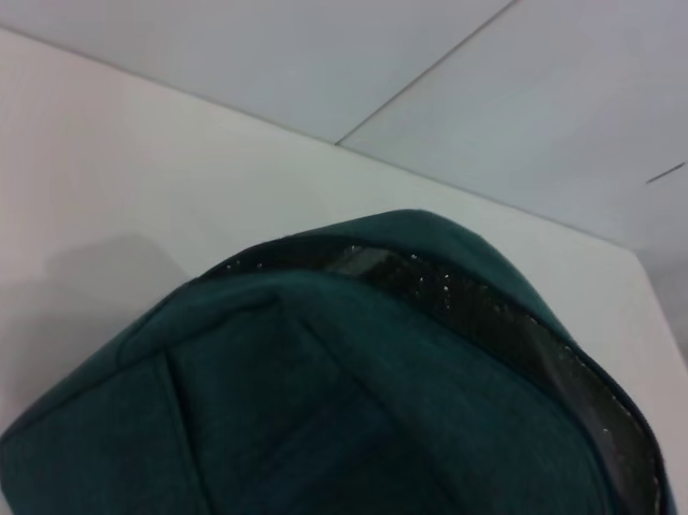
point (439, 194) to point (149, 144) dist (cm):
31
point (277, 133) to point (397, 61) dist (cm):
10
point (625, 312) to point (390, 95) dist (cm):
49
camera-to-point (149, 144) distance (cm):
40
